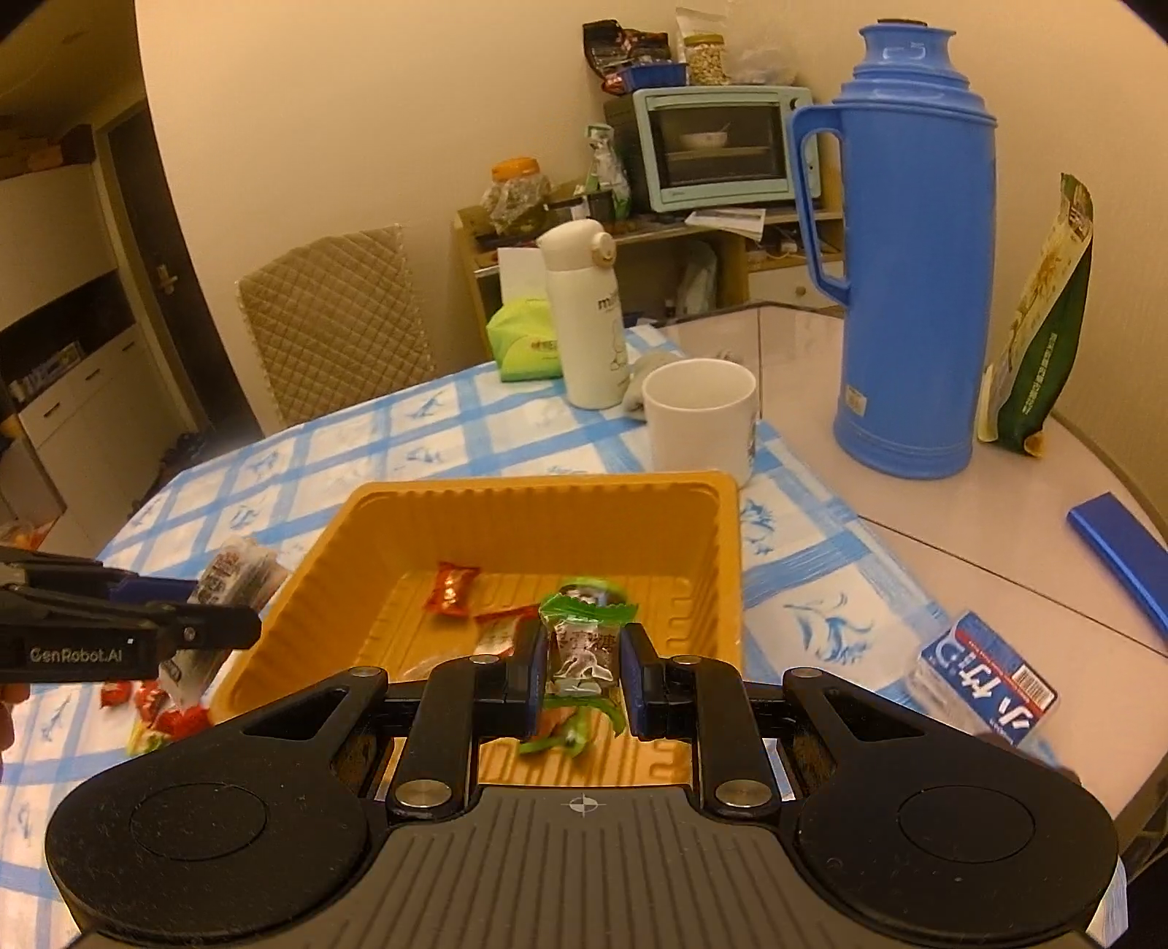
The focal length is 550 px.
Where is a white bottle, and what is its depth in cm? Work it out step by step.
Location: (588, 322)
Edges: (553, 321), (621, 309)
Size in pixels = sqrt((621 - 553)**2 + (321 - 309)**2) = 69 px
True size ~ 6.8 cm
Distance = focal length * true size / size in pixels = 550 * 6.8 / 69 = 54.2 cm
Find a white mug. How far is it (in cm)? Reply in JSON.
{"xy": [701, 420], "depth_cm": 36.2}
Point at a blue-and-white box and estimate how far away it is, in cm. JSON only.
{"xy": [985, 676], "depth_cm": 21.4}
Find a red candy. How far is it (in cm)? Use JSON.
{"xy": [453, 588], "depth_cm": 35.9}
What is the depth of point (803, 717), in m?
0.075
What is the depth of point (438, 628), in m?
0.354
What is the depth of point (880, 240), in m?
0.314
